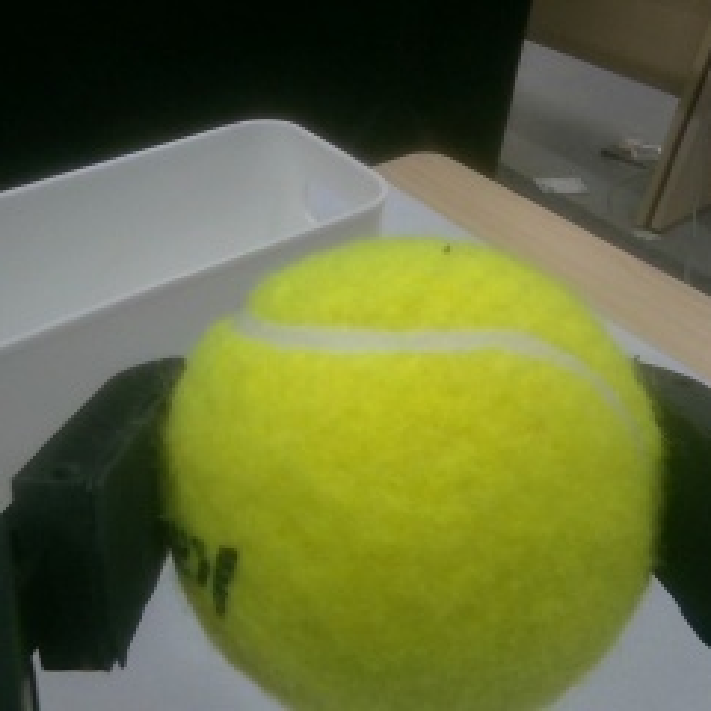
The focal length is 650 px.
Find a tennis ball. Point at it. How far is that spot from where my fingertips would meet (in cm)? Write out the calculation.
Where the fingertips would meet: pixel (390, 392), depth: about 11.2 cm
Tennis ball: pixel (413, 466), depth: about 6.8 cm
Forward = object depth - fingertip depth = 6.8 - 11.2 = -4.4 cm
Right of the fingertips: about -0.1 cm
Down from the fingertips: about 0.5 cm
Straight-line distance = sqrt(forward^2 + right^2 + down^2) = sqrt((-4.4)^2 + (-0.1)^2 + 0.5^2) = 4.4 cm
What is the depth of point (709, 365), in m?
0.360
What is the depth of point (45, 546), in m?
0.064
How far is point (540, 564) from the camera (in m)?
0.071
